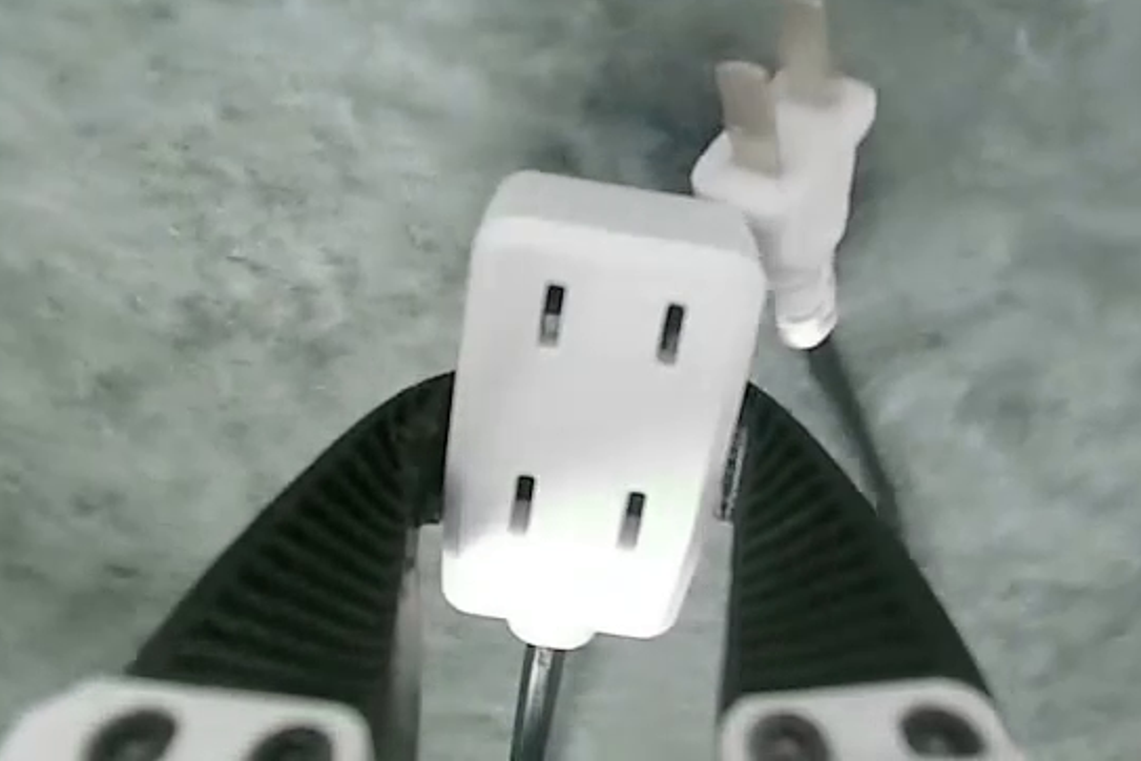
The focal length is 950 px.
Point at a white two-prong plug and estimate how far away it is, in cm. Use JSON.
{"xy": [793, 183], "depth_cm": 11.9}
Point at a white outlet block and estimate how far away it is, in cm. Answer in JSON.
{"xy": [599, 404], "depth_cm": 10.8}
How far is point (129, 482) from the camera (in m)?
0.159
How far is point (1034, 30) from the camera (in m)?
0.118
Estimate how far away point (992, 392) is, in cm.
15.5
